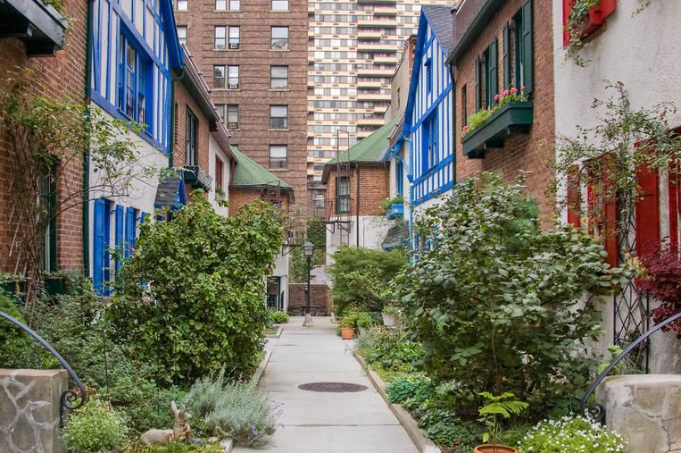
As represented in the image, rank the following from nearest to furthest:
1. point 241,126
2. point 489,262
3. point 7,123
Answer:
point 489,262 < point 7,123 < point 241,126

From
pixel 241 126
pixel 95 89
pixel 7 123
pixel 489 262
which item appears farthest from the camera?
pixel 241 126

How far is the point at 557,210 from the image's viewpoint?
30.8 ft

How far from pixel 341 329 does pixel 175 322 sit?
12224mm

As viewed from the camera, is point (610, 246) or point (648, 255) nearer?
point (648, 255)

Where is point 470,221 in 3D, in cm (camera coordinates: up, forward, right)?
(5, 662, 121)

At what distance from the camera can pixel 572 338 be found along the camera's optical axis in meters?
6.54

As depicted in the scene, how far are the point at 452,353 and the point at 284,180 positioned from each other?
116 feet

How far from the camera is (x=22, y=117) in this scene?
7689 mm

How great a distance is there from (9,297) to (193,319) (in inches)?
89.1

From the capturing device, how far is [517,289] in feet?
20.6

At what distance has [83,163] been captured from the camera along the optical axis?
399 inches

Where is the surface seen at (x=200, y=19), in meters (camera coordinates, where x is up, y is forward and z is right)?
(11.72, 39.93, -7.95)

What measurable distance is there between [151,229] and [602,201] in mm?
5600

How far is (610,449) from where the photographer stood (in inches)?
212

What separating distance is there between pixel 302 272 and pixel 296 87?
1091 cm

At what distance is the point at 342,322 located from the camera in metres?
20.6

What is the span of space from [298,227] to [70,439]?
1288 inches

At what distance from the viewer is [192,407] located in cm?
718

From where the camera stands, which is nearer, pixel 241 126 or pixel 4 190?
pixel 4 190

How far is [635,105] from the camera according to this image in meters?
8.04

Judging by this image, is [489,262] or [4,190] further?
[4,190]

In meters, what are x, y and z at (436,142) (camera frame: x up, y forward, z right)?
(2.26, 19.22, 2.56)
